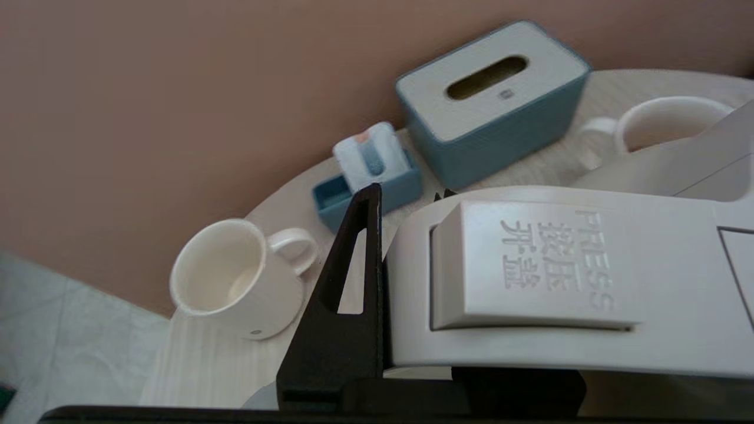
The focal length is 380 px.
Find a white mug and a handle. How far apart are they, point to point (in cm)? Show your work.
White mug: pixel (257, 305), depth ≈ 33.9 cm
Handle: pixel (289, 236), depth ≈ 36.2 cm
Difference in the image plane ≈ 6.4 cm
Depth difference = 36.2 - 33.9 = 2.3 cm
Total distance = √(difference in the image plane² + depth difference²) = √(6.4² + 2.3²) = 6.8 cm
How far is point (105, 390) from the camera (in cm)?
129.1
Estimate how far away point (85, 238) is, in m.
0.510
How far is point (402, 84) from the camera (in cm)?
42.5
